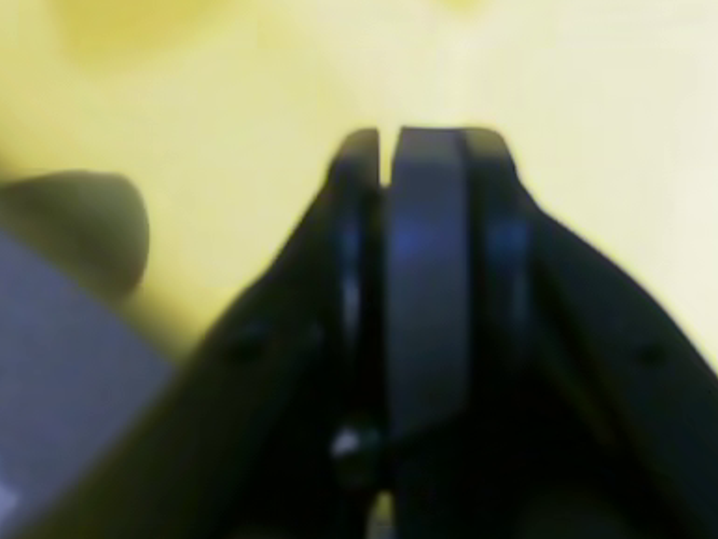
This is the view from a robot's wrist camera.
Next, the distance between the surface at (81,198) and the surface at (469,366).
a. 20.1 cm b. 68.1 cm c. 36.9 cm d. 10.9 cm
d

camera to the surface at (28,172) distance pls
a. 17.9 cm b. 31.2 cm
a

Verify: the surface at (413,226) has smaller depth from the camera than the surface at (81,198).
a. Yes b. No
a

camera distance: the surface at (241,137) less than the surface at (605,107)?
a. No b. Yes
b

